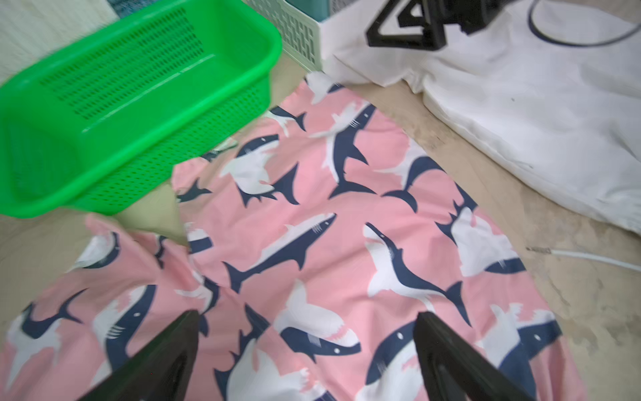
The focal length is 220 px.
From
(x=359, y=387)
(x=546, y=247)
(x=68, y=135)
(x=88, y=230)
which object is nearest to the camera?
(x=359, y=387)

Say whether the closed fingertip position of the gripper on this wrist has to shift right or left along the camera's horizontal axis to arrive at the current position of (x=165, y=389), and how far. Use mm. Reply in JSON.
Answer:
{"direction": "left", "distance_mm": 51}

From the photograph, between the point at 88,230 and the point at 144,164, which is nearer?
the point at 144,164

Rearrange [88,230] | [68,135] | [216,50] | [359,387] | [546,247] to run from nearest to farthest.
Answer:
[359,387]
[546,247]
[88,230]
[68,135]
[216,50]

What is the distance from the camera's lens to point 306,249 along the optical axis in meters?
0.271

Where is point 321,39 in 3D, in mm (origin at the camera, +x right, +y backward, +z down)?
(14, -344, -223)

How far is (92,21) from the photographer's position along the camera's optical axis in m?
0.337

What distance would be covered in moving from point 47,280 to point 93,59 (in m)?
0.306

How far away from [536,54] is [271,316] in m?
0.492

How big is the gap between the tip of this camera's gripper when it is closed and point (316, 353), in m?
0.158

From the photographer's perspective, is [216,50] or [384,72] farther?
[216,50]

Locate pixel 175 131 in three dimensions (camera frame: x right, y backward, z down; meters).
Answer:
(-0.165, -0.270, -0.072)

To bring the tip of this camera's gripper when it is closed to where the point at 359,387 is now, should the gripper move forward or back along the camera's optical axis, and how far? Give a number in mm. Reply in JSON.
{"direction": "forward", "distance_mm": 118}

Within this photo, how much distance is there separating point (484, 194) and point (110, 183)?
459 millimetres

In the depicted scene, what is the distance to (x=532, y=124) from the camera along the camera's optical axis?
28.9 cm

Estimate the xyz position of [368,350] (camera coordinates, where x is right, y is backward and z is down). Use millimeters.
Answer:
(56, -224, 145)

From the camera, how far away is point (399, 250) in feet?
0.859

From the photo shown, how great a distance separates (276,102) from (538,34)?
1.368ft

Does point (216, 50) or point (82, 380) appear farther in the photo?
point (216, 50)

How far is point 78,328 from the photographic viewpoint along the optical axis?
0.852ft

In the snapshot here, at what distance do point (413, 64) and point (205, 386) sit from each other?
46.8 centimetres

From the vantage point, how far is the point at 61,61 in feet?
1.070

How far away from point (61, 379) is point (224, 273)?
19.2 cm

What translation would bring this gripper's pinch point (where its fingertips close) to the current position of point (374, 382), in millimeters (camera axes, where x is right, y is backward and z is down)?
(59, -119, 117)

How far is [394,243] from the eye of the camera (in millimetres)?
266

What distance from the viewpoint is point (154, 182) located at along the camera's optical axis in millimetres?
312

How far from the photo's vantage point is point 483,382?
0.061 metres
